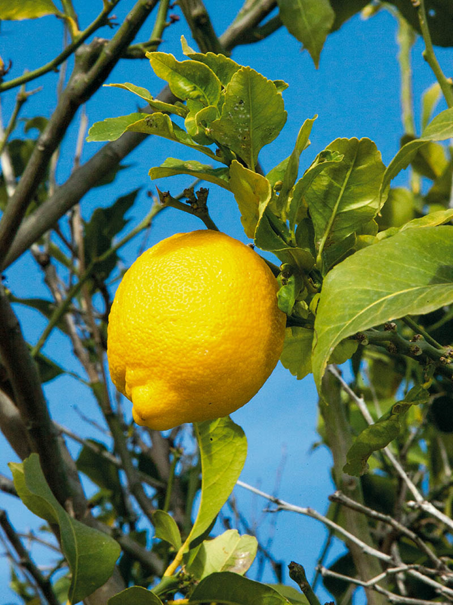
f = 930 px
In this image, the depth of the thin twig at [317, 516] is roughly 21 inches.
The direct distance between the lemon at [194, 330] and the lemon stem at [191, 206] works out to 2 inches.
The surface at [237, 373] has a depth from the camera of 14 inches.
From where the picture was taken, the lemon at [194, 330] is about 14 inches away.
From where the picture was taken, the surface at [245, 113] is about 14 inches away.
